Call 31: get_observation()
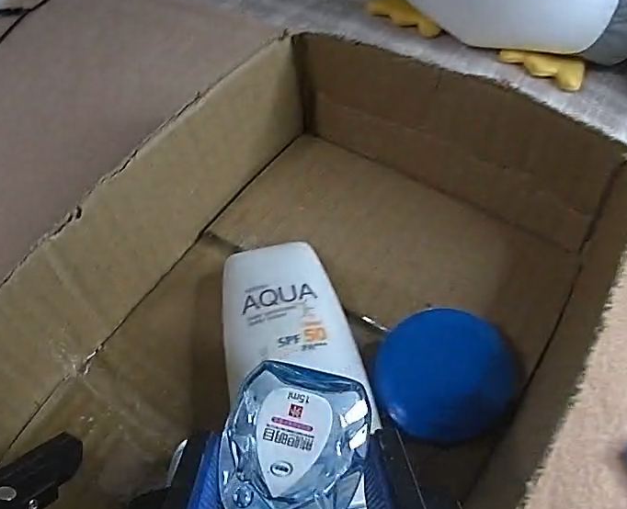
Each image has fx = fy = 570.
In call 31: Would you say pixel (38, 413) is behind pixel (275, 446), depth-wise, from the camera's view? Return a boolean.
True

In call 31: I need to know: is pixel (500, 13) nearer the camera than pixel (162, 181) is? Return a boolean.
False

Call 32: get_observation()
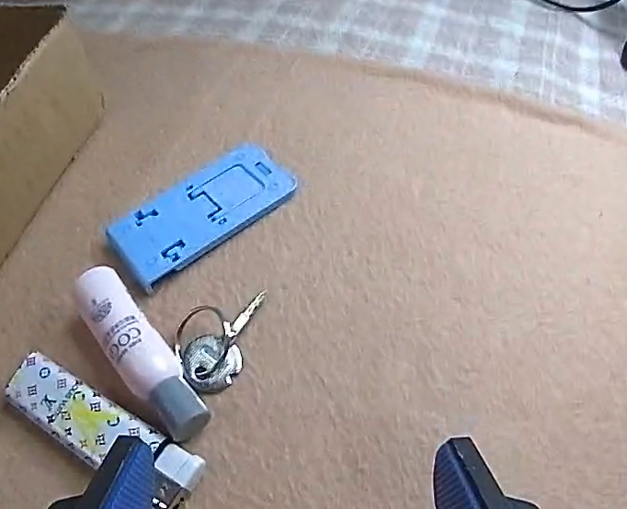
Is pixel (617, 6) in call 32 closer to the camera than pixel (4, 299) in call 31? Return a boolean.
False

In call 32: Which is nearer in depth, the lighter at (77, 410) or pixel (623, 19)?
lighter at (77, 410)

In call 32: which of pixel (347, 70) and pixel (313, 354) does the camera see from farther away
pixel (347, 70)

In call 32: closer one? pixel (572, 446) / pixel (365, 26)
pixel (572, 446)

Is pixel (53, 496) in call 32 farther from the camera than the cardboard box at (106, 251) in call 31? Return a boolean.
False

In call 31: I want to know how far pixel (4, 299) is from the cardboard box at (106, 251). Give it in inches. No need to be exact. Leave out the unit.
2

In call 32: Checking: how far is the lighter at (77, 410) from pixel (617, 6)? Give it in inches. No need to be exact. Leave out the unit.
15

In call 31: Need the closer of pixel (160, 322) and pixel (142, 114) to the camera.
pixel (160, 322)

